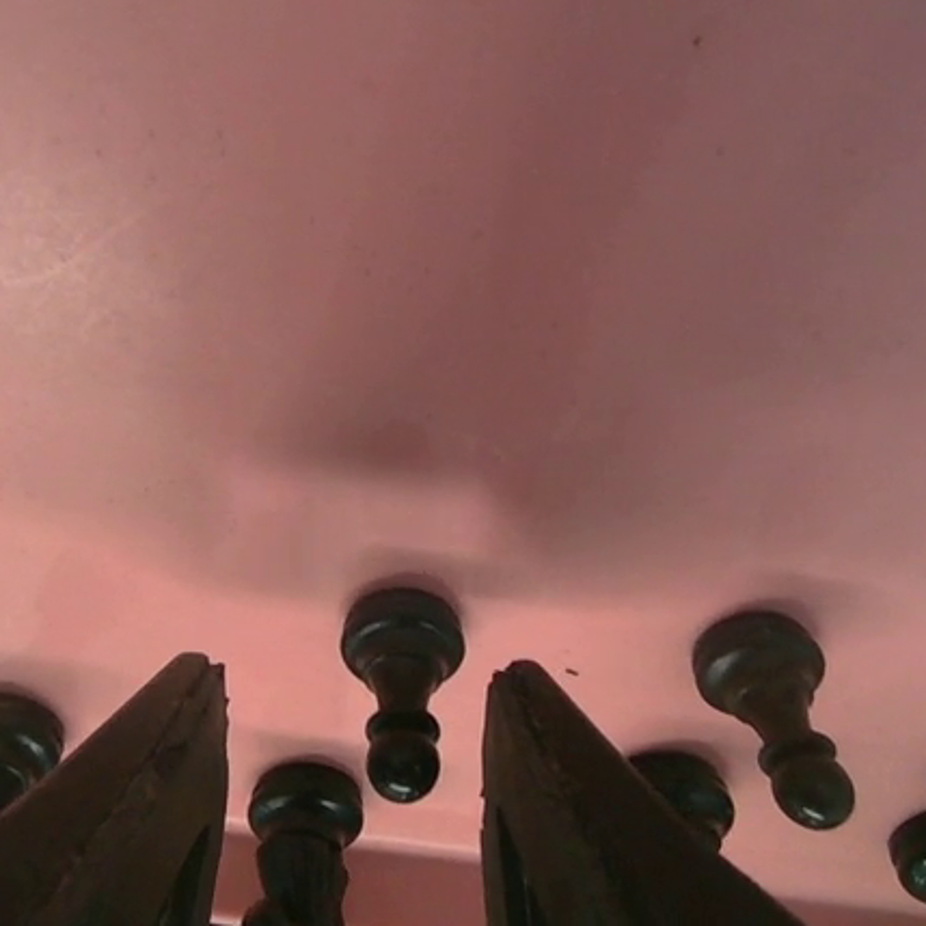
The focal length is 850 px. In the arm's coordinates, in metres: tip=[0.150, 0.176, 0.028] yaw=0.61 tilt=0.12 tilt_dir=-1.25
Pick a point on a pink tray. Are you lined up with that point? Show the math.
Pink tray: pixel (165, 266)
Going straight down, the gripper lands at: (368, 632)
Gap right in the image ≈ -0.020 m
Gap up in the image ≈ 0.046 m
Image right, in the arm's axes = (cos(yaw), sin(yaw)) = (cos(0.61), sin(0.61)) = (0.820, 0.573)
Image up, in the arm's axes = (-sin(yaw), cos(yaw)) = (-0.573, 0.820)
Move = gap right * image right + gap up * image up = -0.020 * (0.820, 0.573) + 0.046 * (-0.573, 0.820) = (-0.043, 0.026) m
Target = tip + move = (0.150, 0.176) + (-0.043, 0.026) = (0.107, 0.202) m
Length of the move = sqrt((-0.043)^2 + 0.026^2) = 0.050 m
Lined up (within 0.02 m)? 0.050 >= 0.02, so no
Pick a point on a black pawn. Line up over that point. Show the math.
Black pawn: pixel (758, 665)
Going straight down, the gripper lands at: (368, 632)
Gap right in the image ≈ 0.048 m
Gap up in the image ≈ -0.004 m
Image right, in the arm's axes = (cos(yaw), sin(yaw)) = (cos(0.61), sin(0.61)) = (0.820, 0.573)
Image up, in the arm's axes = (-sin(yaw), cos(yaw)) = (-0.573, 0.820)
Move = gap right * image right + gap up * image up = 0.048 * (0.820, 0.573) + (-0.004) * (-0.573, 0.820) = (0.042, 0.024) m
Target = tip + move = (0.150, 0.176) + (0.042, 0.024) = (0.192, 0.200) m
Length of the move = sqrt(0.042^2 + 0.024^2) = 0.048 m
Already lined up (within 0.02 m)? 0.048 >= 0.02, so no
